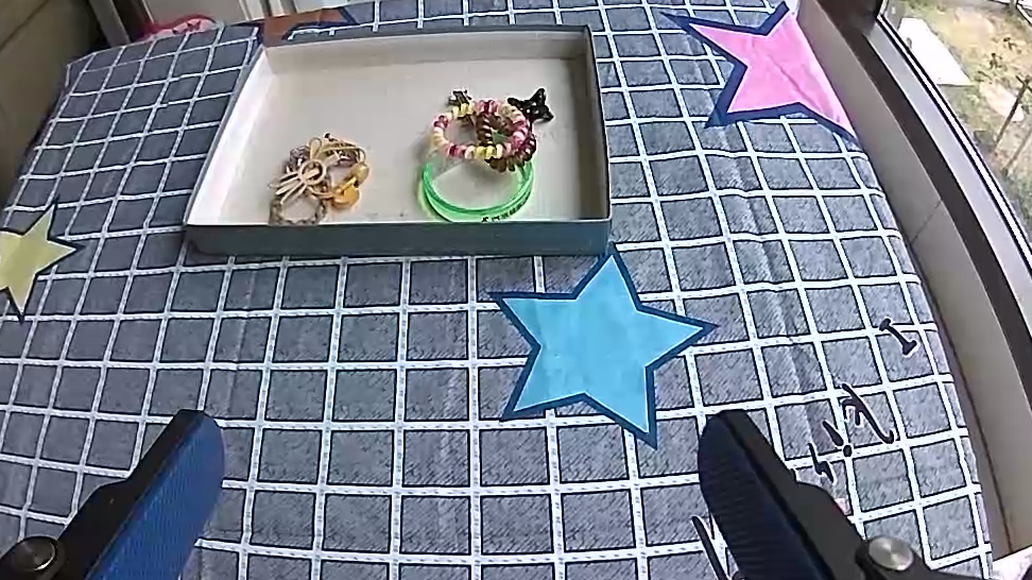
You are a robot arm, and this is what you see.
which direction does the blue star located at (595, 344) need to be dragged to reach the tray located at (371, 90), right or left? Left.
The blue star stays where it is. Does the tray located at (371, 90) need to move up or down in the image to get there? Down.
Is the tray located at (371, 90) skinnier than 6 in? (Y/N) N.
